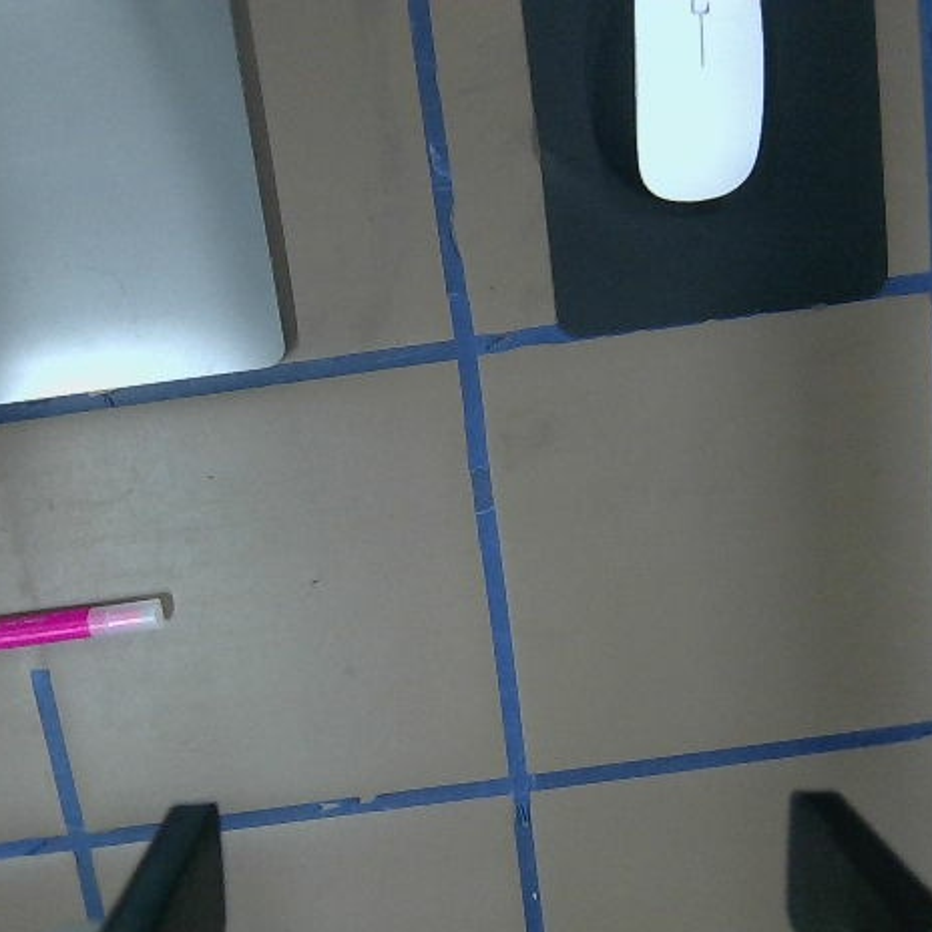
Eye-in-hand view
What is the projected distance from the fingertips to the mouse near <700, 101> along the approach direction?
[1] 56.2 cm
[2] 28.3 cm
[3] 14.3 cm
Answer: [2]
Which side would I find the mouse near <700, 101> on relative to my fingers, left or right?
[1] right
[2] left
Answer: [1]
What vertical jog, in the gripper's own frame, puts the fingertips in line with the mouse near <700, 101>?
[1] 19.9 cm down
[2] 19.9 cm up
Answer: [2]
